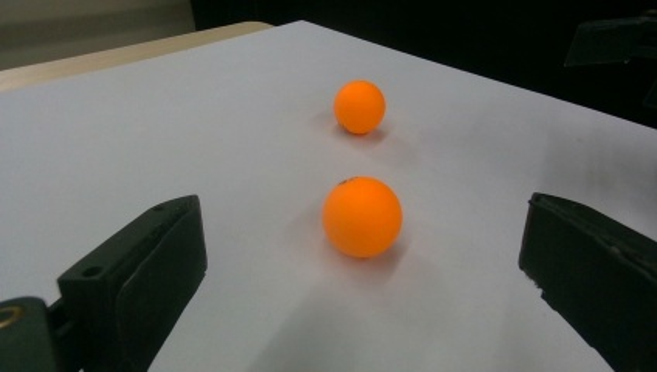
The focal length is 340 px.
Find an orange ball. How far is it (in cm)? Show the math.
Position in the image: (361, 213)
Endpoints: (362, 177), (362, 258)
Span in the image = 258 - 177 = 81 px
True span ~ 3.9 cm
Distance = focal length * true span / span in the image = 340 * 3.9 / 81 = 16.4 cm
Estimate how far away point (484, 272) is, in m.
0.177
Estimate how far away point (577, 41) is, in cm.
20.2
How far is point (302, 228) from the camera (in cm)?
18.9
